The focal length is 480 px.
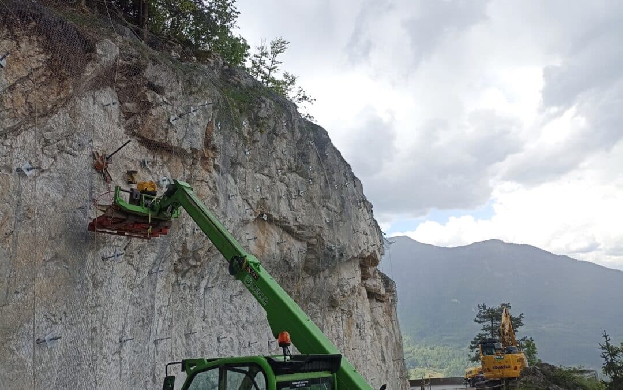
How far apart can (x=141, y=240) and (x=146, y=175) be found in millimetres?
1614

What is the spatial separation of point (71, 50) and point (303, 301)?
1153 cm

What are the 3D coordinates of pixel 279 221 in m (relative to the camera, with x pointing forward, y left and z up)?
(16.53, 1.11, -0.90)

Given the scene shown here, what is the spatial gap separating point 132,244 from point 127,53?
4736mm

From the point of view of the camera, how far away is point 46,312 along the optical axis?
866 cm

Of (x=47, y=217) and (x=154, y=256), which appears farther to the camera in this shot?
(x=154, y=256)

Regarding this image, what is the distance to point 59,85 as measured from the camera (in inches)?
392

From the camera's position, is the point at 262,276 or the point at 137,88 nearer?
the point at 262,276

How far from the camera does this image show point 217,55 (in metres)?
18.0

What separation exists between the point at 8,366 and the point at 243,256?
14.1 feet

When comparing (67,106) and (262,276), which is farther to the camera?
(67,106)

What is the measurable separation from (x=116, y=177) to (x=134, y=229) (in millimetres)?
1907

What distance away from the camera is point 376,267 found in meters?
24.2

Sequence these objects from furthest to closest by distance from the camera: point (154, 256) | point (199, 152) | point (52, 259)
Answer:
1. point (199, 152)
2. point (154, 256)
3. point (52, 259)

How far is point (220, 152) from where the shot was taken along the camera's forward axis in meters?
14.0

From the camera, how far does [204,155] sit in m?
13.6

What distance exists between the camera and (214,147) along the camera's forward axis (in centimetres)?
1384

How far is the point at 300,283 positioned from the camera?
1797 centimetres

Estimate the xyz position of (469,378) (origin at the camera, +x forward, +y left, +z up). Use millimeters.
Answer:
(32750, -10860, -12627)

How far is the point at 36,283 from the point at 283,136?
10.7 m

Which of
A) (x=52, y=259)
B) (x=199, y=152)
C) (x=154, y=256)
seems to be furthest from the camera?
(x=199, y=152)

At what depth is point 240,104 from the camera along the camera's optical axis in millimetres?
16234

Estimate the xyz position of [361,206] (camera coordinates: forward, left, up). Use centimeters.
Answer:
(2367, -248, -57)
